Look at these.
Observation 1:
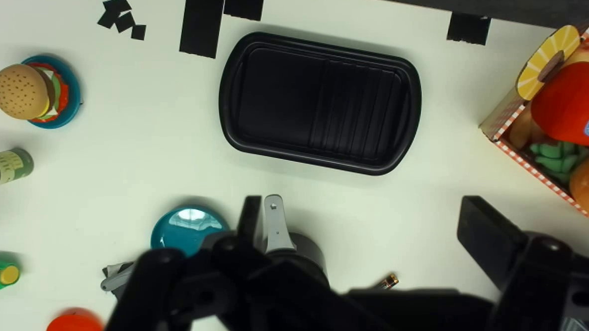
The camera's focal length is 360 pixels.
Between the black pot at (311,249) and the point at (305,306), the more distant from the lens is the black pot at (311,249).
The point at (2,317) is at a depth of 0.579 metres.
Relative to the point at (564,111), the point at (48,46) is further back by 0.125 metres.
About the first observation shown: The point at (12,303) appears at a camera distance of 0.573 metres.
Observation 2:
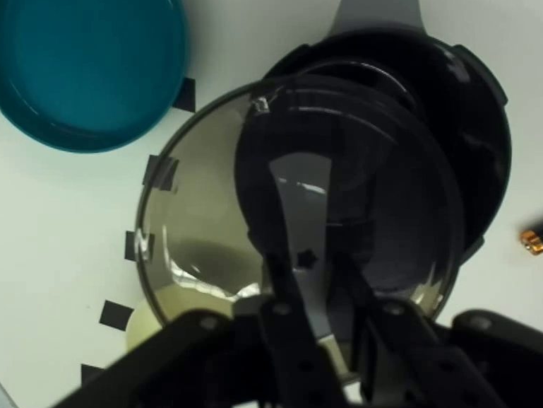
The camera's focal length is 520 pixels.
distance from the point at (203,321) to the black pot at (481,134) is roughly 0.146 metres
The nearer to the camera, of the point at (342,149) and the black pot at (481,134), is the point at (342,149).
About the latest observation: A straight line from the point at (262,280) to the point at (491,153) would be 0.105 metres long.
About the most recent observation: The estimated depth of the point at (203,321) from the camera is 0.118 metres.
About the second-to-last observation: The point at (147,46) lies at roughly 0.485 metres from the camera.
